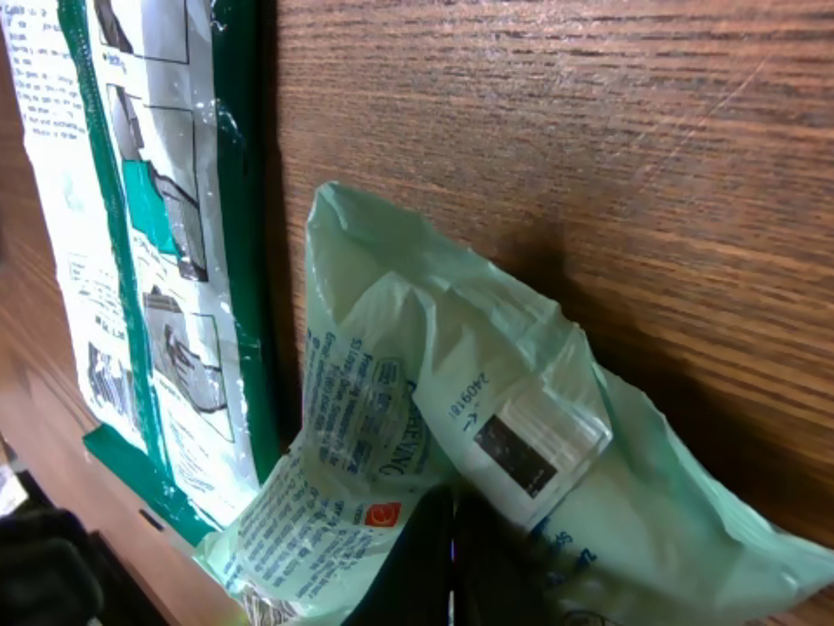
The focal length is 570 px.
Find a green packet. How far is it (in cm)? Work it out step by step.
Position in the image: (463, 392)
Endpoints: (304, 405), (832, 580)
Size in the image = sqrt((832 - 304)**2 + (580 - 405)**2) = 556 px
Real size ~ 7.4 cm
Distance = focal length * real size / size in the image = 570 * 7.4 / 556 = 7.6 cm
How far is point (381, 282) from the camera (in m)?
0.080
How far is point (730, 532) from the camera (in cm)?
6.7
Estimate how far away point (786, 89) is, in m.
0.062
